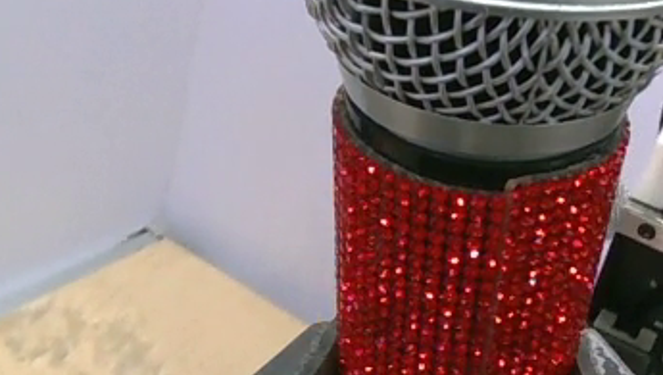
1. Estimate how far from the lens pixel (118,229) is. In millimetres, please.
Pixel (118,229) sits about 1034 millimetres away.
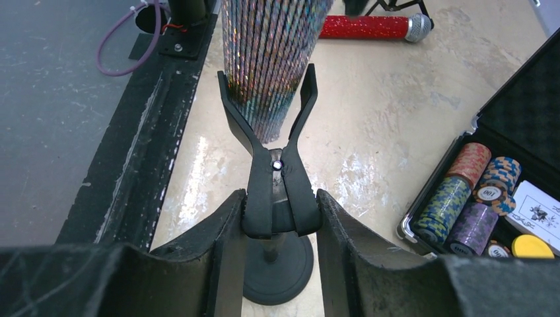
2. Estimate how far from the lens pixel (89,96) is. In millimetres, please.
Pixel (89,96) sits about 453 millimetres away.
